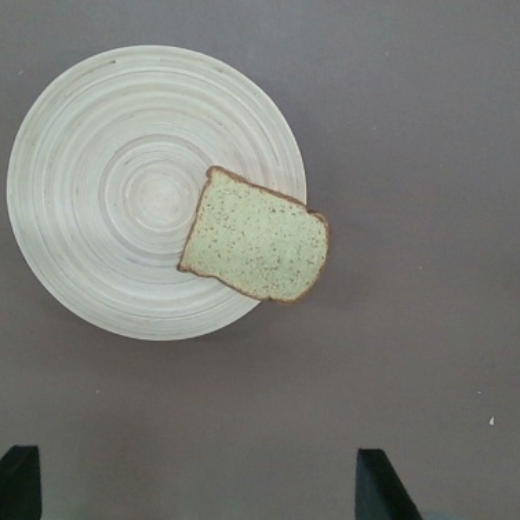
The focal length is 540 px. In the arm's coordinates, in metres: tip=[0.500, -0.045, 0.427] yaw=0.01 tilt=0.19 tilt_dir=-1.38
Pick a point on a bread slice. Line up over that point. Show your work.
Bread slice: pixel (255, 240)
Spot straight below the gripper: (210, 213)
Error right in the picture: about 0.046 m
Error up in the picture: about -0.025 m
Picture right, in the arm's axes = (cos(yaw), sin(yaw)) = (cos(0.01), sin(0.01)) = (1.000, 0.010)
Picture up, in the arm's axes = (-sin(yaw), cos(yaw)) = (-0.010, 1.000)
Move = error right * picture right + error up * picture up = 0.046 * (1.000, 0.010) + (-0.025) * (-0.010, 1.000) = (0.046, -0.025) m
New position = tip + move = (0.500, -0.045) + (0.046, -0.025) = (0.546, -0.070) m
Distance to move = sqrt(0.046^2 + (-0.025)^2) = 0.052 m
Lined up to begin with (within 0.02 m)? 0.052 >= 0.02, so no
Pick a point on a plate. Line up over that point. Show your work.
Plate: pixel (122, 137)
Spot straight below the gripper: (210, 213)
Error right in the picture: about -0.087 m
Error up in the picture: about 0.078 m
Picture right, in the arm's axes = (cos(yaw), sin(yaw)) = (cos(0.01), sin(0.01)) = (1.000, 0.010)
Picture up, in the arm's axes = (-sin(yaw), cos(yaw)) = (-0.010, 1.000)
Move = error right * picture right + error up * picture up = -0.087 * (1.000, 0.010) + 0.078 * (-0.010, 1.000) = (-0.088, 0.077) m
New position = tip + move = (0.500, -0.045) + (-0.088, 0.077) = (0.412, 0.032) m
Distance to move = sqrt((-0.088)^2 + 0.077^2) = 0.117 m
Lined up to begin with (within 0.02 m)? 0.117 >= 0.02, so no
